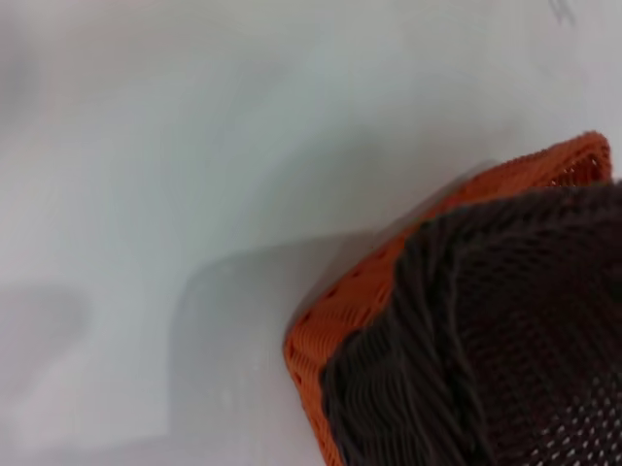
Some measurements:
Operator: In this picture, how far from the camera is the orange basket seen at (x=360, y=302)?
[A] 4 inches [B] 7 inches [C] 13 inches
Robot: [C] 13 inches
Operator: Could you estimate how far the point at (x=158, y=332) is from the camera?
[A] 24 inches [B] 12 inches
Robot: [B] 12 inches
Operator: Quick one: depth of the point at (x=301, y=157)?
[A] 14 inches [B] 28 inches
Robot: [A] 14 inches
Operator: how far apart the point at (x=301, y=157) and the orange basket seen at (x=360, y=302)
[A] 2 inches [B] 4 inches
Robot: [B] 4 inches
